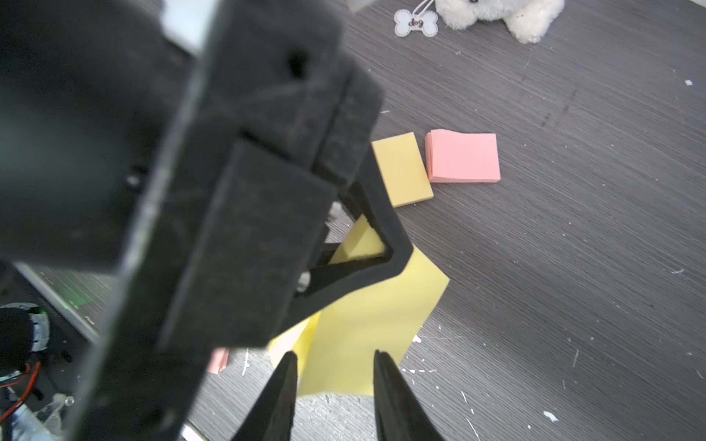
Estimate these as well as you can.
Q: How far would I have to move to get from the yellow page at pixel (366, 328) to the bone tag at pixel (416, 23) in a straight line, in centimetres? Leave out the unit.
A: 35.3
Q: Taking depth into account, what's the distance between pixel (539, 228) and pixel (505, 335), in centimetres? Leave out the unit.
A: 11.1
Q: Please verify whether the lens is less than 6 cm from the yellow page at pixel (366, 328).
A: No.
Q: Compared with pixel (510, 363), is the bone tag at pixel (416, 23) farther from the camera?
A: Yes.
Q: How far are pixel (438, 283) and pixel (508, 212) from each other, in centimetres? Leave out the unit.
A: 17.8
